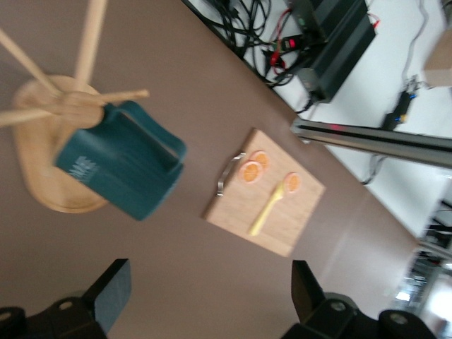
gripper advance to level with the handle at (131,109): 7.8 cm
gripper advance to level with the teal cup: 8.3 cm
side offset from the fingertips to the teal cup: left 8.0 cm
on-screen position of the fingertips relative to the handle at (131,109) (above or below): below
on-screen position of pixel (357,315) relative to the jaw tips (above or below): below
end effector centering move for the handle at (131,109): left 7.3 cm, then up 11.0 cm
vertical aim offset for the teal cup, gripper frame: up 6.7 cm
